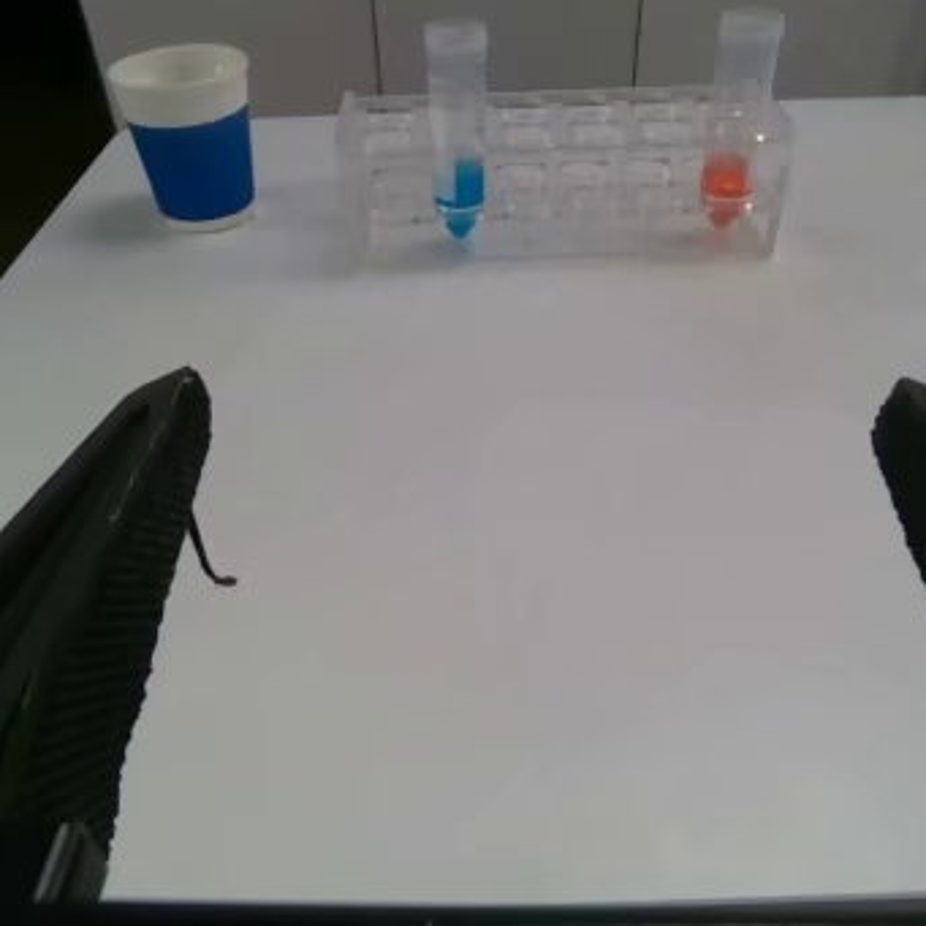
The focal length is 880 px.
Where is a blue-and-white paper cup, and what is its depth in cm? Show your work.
Pixel: (207, 180)
Opposite edges: (176, 48), (188, 229)
Size in the image = √((188 - 176)² + (229 - 48)²) = 181 px
Physical size ≈ 10.6 cm
Distance = focal length · physical size / size in the image = 880 · 10.6 / 181 = 51.5 cm
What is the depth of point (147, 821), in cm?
25.3
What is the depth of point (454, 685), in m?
0.285
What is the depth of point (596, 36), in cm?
133.0
